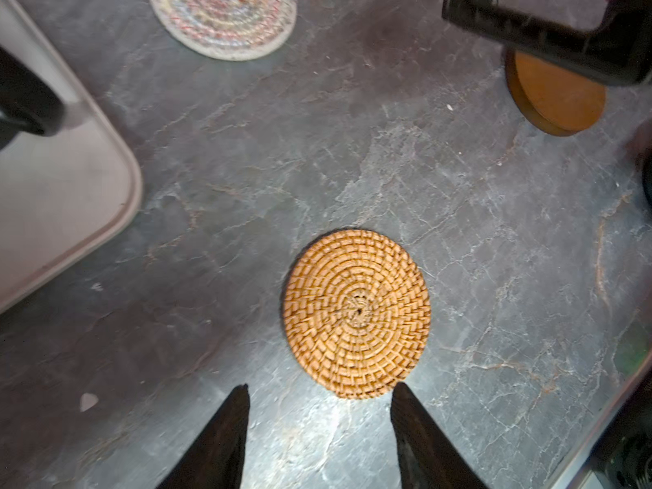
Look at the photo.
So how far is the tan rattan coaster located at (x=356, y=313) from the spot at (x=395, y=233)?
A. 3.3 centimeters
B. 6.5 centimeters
B. 6.5 centimeters
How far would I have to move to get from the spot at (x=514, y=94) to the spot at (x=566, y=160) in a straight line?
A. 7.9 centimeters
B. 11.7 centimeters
A. 7.9 centimeters
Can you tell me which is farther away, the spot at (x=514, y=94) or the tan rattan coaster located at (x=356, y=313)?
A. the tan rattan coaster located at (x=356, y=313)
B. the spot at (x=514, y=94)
B. the spot at (x=514, y=94)
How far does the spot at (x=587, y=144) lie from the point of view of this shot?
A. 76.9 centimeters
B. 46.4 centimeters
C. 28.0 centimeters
C. 28.0 centimeters
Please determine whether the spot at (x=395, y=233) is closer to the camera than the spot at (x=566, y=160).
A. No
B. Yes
B. Yes
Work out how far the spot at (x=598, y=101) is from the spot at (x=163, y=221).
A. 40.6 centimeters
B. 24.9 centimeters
A. 40.6 centimeters
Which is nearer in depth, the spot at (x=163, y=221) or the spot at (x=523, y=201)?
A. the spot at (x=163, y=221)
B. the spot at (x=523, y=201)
A. the spot at (x=163, y=221)
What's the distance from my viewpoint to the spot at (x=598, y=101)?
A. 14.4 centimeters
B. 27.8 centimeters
B. 27.8 centimeters
